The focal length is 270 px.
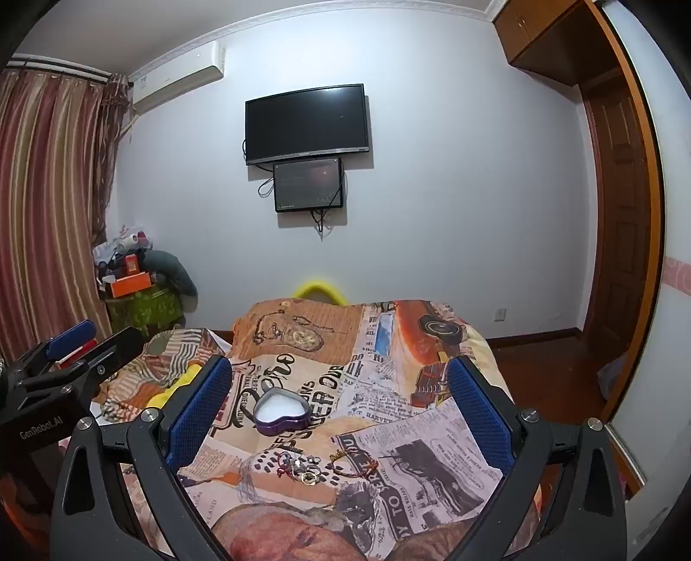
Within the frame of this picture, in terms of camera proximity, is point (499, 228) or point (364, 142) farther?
point (499, 228)

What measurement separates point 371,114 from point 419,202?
1.951ft

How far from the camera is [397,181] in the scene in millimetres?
1412

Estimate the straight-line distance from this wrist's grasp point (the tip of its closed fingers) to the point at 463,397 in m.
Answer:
0.063

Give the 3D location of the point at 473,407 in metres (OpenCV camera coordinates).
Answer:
(0.052, 0.046, 0.083)

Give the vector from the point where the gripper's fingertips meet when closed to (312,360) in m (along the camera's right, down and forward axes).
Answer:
(-0.059, 0.148, 0.504)

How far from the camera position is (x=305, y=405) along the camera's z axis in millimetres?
438

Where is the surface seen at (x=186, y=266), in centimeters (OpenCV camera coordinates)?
(-107.2, -13.6, 168.9)

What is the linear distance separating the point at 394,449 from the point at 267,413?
0.224 m

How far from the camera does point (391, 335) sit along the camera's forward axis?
32.53 inches

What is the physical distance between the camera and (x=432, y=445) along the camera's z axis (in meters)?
0.356

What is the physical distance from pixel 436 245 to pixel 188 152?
175.8cm

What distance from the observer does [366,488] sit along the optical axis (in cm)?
25.7

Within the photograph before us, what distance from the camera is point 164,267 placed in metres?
1.464

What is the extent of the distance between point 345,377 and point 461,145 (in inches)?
57.59

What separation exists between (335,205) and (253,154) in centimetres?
58.7

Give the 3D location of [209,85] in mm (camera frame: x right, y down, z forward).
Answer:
(-897, -1415, 1327)

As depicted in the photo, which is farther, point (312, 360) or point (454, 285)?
point (454, 285)

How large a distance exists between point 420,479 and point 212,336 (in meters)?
1.045

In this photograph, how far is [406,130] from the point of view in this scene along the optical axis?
132.1 centimetres

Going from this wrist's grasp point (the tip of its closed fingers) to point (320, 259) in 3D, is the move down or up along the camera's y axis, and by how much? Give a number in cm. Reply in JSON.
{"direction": "up", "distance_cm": 19.3}

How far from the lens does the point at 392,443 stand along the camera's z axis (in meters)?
0.364

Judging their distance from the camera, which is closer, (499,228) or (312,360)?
(312,360)

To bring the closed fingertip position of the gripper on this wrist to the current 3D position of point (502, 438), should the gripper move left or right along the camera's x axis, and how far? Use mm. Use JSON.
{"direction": "right", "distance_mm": 52}

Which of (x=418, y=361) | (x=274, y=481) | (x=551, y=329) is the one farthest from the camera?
(x=551, y=329)

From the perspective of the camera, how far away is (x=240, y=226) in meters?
1.577

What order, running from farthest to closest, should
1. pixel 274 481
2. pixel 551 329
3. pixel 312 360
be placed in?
pixel 551 329 > pixel 312 360 > pixel 274 481
